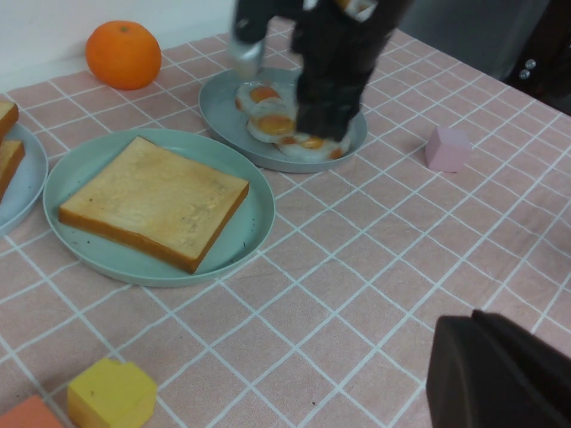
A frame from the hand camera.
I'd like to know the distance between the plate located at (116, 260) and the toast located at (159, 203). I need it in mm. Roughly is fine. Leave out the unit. 61
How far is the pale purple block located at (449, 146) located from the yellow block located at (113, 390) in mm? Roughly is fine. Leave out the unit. 423
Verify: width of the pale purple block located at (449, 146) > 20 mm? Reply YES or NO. YES
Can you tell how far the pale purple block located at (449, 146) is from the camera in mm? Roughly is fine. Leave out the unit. 566
